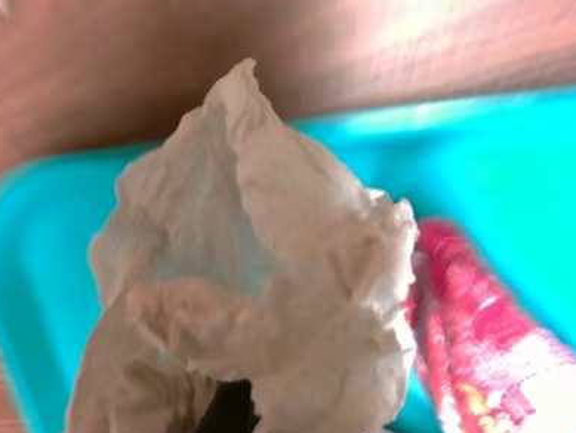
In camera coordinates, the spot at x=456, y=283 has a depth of 17 centimetres.
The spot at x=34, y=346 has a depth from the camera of 19 centimetres.
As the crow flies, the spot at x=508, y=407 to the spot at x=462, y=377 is 2 centimetres.
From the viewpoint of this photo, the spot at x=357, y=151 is 16 centimetres away.
